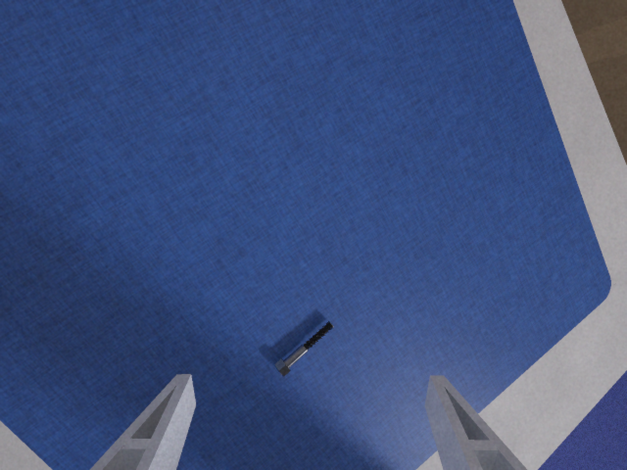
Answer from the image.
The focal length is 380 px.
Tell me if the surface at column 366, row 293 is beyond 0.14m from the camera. yep
